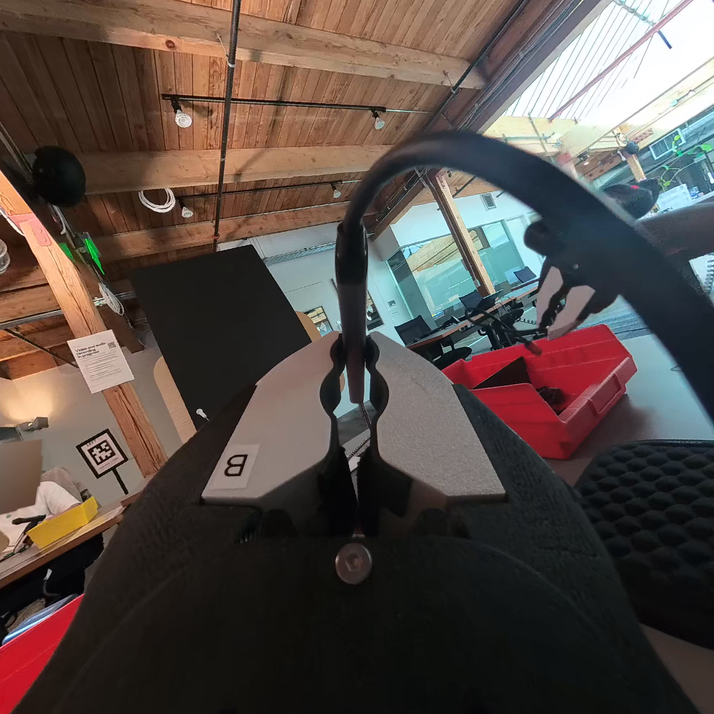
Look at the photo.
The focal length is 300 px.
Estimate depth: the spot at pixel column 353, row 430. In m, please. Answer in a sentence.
From the lens, the spot at pixel column 353, row 430 is about 3.954 metres away.
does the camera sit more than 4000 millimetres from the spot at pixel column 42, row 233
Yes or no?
no
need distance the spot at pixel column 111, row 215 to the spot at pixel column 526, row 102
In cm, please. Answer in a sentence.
A straight line from the spot at pixel column 111, row 215 to the spot at pixel column 526, row 102 would be 572.2 centimetres long.
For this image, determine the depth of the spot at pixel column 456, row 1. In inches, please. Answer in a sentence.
The depth of the spot at pixel column 456, row 1 is 109.2 inches.
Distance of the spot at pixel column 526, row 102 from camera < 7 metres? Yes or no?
yes
